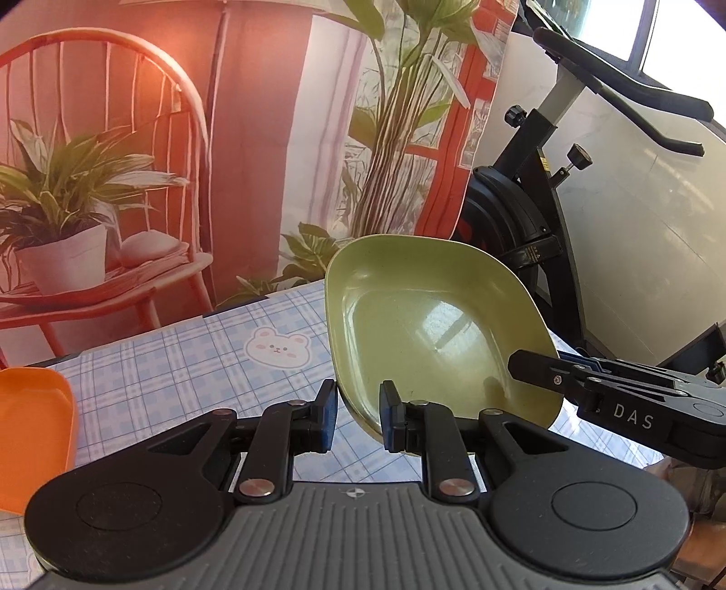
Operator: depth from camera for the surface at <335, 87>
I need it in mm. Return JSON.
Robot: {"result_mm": 367}
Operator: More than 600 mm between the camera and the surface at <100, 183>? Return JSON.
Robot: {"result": false}
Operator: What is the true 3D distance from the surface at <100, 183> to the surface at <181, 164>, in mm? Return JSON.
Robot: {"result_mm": 99}
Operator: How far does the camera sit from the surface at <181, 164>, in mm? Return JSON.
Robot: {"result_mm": 330}
